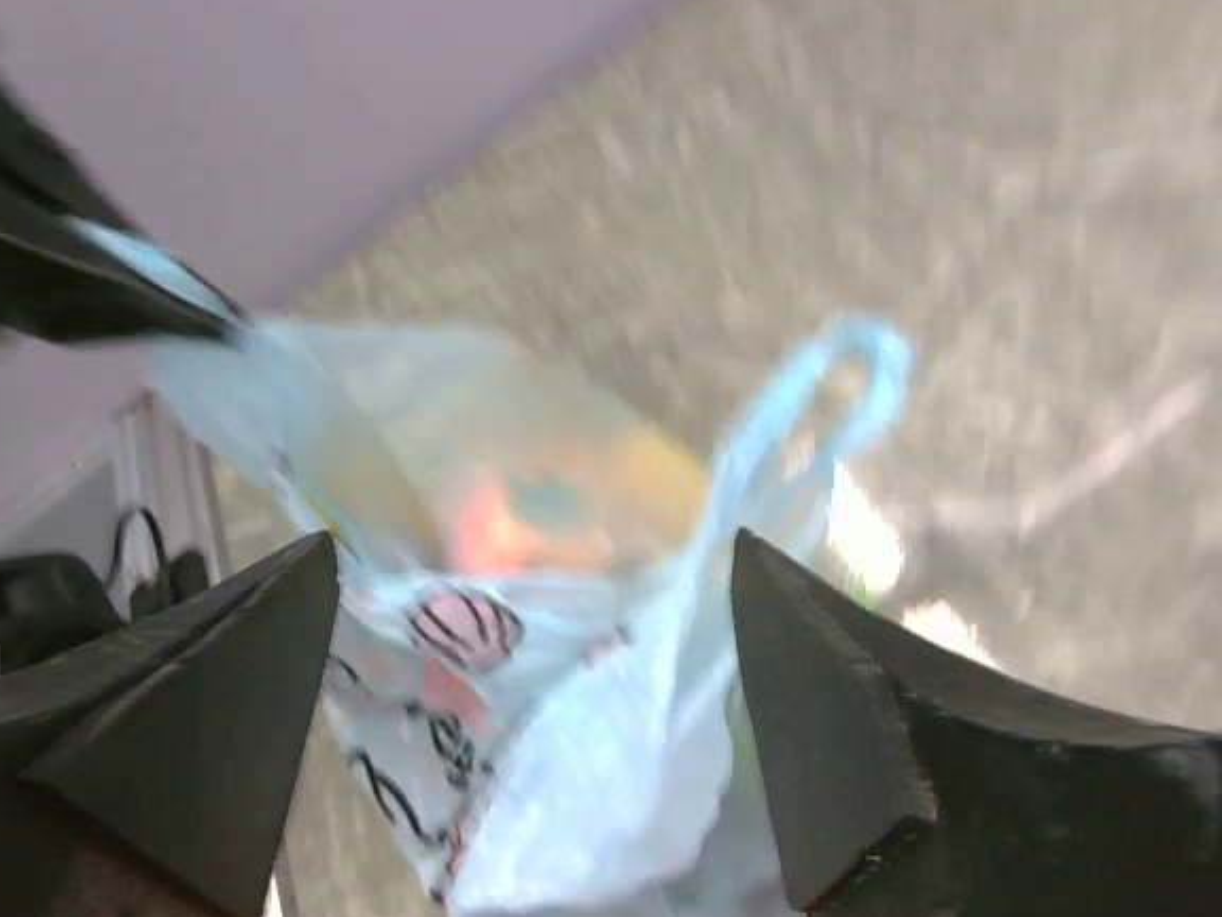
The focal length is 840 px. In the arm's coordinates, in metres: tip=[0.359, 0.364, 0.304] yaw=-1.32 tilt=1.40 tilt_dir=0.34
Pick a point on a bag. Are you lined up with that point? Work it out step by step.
Bag: pixel (531, 693)
Going straight down, the gripper lands at: (832, 769)
Error right in the image ≈ -0.095 m
Error up in the image ≈ 0.020 m
Image right, in the arm's axes = (cos(yaw), sin(yaw)) = (cos(-1.32), sin(-1.32)) = (0.248, -0.969)
Image up, in the arm's axes = (-sin(yaw), cos(yaw)) = (0.969, 0.248)
Move = error right × image right + error up × image up = -0.095 × (0.248, -0.969) + 0.020 × (0.969, 0.248) = (-0.004, 0.097) m
New position = tip + move = (0.359, 0.364) + (-0.004, 0.097) = (0.355, 0.461) m
Length of the move = √((-0.004)² + 0.097²) = 0.097 m
Lined up (within 0.02 m)? 0.097 ≥ 0.02, so no
